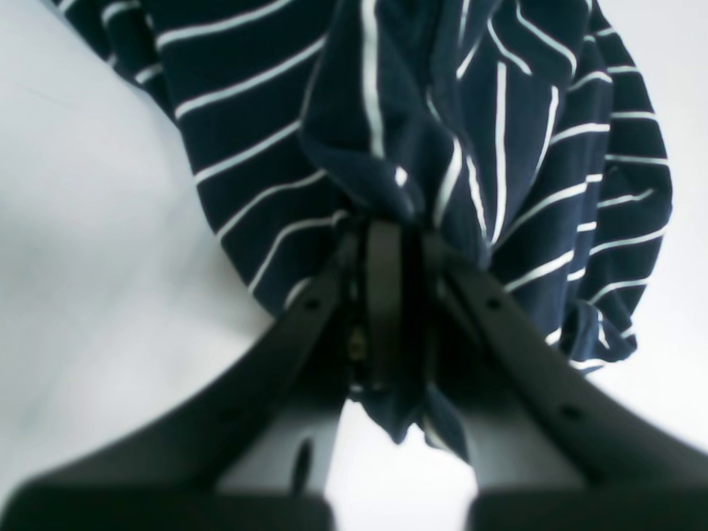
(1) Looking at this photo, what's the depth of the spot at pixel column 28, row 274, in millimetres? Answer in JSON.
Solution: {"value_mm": 190}
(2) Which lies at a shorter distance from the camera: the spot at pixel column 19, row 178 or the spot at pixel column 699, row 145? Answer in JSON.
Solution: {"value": "spot at pixel column 19, row 178"}
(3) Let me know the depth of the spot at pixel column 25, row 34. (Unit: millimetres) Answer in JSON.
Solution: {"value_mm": 189}
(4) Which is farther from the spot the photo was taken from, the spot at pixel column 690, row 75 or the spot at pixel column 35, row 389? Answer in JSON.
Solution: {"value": "spot at pixel column 690, row 75"}
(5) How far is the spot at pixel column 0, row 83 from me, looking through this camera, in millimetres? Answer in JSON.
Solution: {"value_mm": 188}
